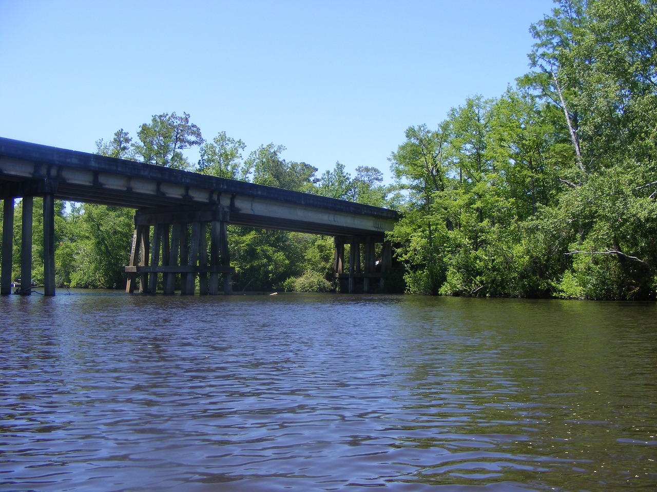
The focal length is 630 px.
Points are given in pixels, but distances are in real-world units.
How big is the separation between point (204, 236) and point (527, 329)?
31.9m

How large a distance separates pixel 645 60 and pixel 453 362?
30830 millimetres

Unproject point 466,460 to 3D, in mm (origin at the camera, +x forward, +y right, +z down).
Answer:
(4906, 1066, 1665)

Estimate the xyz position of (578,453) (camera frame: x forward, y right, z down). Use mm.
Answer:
(5090, 2008, 1670)

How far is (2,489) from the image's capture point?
4215 mm

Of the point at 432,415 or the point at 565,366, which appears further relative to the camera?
the point at 565,366

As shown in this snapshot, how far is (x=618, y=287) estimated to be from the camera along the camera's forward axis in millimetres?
35156

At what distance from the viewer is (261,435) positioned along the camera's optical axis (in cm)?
565

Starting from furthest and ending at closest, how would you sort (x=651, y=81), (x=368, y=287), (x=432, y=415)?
(x=368, y=287), (x=651, y=81), (x=432, y=415)

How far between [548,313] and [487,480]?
67.9 feet

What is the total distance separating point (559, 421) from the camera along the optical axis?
20.4 feet

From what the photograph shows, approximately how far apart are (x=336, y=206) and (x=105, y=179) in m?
21.9

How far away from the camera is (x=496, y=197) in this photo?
4753 cm

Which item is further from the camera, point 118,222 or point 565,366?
point 118,222

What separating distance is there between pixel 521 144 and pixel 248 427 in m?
43.1

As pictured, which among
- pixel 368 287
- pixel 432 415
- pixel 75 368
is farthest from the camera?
pixel 368 287

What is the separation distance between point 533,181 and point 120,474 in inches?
1754

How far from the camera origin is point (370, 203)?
79750 millimetres

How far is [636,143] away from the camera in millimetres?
31906

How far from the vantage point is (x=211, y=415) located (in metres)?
6.41

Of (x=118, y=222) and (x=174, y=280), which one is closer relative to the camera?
(x=174, y=280)

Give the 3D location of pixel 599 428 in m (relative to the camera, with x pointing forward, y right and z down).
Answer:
(5.93, 2.54, 1.71)

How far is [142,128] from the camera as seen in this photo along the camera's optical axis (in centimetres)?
7381
